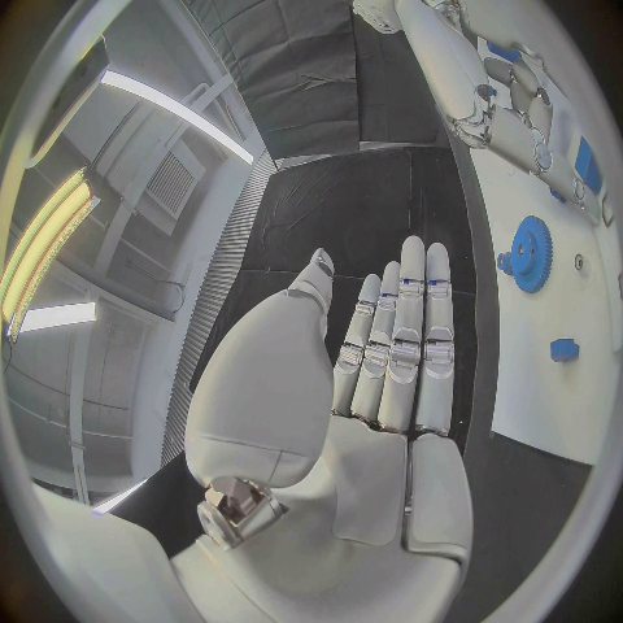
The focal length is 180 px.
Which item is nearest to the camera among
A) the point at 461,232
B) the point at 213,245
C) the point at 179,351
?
the point at 461,232

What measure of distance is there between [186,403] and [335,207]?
147.9 cm

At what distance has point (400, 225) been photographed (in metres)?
0.707

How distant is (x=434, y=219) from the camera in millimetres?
630

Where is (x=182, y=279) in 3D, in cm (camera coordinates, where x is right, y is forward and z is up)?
(-133.2, 147.2, 27.7)

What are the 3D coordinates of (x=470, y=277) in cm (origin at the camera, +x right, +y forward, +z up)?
(59.7, 51.1, 11.3)

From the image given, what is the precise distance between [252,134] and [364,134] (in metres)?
1.885

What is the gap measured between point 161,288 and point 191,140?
1582mm

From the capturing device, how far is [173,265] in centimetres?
150.7

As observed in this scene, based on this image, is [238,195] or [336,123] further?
[238,195]

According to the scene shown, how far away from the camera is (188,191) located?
168.0 cm

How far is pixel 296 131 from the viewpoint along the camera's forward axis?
3.426 ft

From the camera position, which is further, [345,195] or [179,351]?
[179,351]

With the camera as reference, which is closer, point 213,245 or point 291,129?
point 291,129

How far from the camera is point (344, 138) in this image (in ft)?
3.261

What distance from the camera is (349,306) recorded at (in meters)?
0.716

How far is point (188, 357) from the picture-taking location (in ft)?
3.908

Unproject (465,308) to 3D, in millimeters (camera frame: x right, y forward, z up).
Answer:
(555, 507, 17)

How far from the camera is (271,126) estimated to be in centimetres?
104.0

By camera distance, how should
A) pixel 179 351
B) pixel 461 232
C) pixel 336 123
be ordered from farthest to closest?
1. pixel 179 351
2. pixel 336 123
3. pixel 461 232

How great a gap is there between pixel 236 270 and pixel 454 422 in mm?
1432

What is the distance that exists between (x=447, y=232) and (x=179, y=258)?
2232 mm

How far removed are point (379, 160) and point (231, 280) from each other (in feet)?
3.970
